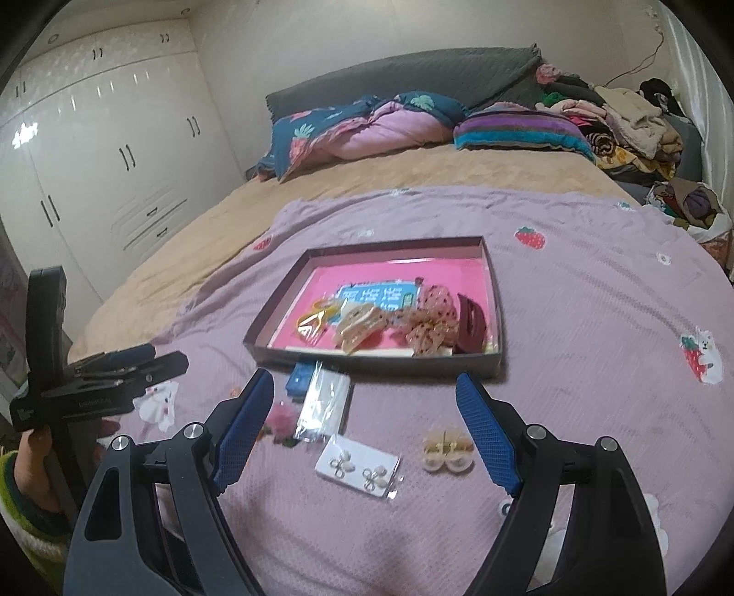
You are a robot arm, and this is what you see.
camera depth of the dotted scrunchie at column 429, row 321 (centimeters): 31.0
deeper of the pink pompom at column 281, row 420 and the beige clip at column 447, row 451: pink pompom
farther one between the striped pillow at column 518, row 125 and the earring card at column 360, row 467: striped pillow
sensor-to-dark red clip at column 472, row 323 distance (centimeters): 29.7
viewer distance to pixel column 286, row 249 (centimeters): 58.4
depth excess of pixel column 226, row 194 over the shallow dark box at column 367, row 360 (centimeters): 216.2
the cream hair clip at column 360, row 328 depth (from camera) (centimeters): 32.3
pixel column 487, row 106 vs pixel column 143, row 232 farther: pixel column 143, row 232
